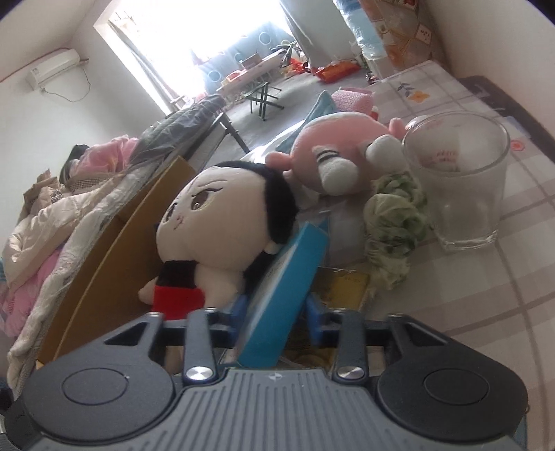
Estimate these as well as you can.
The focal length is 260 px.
Taking 9 cm as the threshold, is the yellow packet at pixel (347, 288) beyond it from the camera? Reply YES or NO.
Answer: YES.
Taking 500 cm as the threshold, is point (253, 52) beyond it from the camera? Reply YES or NO.
Answer: NO.
Taking 20 cm as the threshold, is point (437, 211) beyond it from the camera? Reply YES or NO.
Answer: NO.
Taking 6 cm as the threshold, is point (381, 285) beyond it from the camera? Reply YES or NO.
Answer: YES.
Taking 60 cm as the threshold, is point (142, 143) beyond it from the camera? Reply YES or NO.
Answer: YES.
